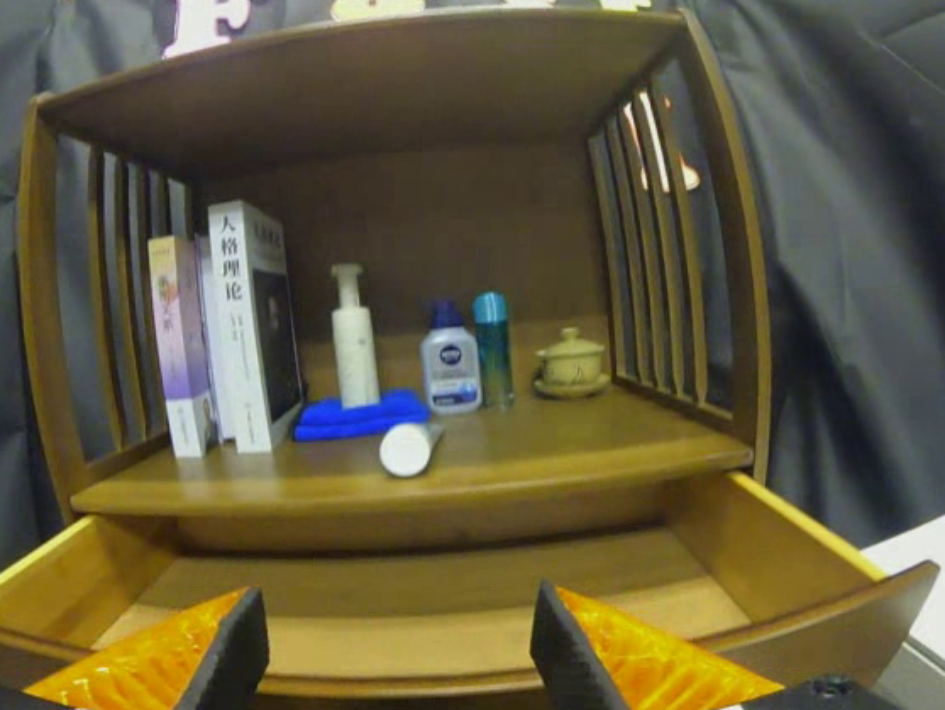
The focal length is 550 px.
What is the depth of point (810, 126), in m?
0.880
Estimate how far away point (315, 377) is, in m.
0.697
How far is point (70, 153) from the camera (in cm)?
87.5
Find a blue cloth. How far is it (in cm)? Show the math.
Location: (322, 426)
Endpoints: (295, 424), (424, 406)
Apparent size = √((424 − 295)² + (424 − 406)²) = 130 px
Actual size ≈ 13.0 cm
Distance from the camera = focal length × actual size ÷ apparent size = 550 × 13.0 ÷ 130 = 55.0 cm
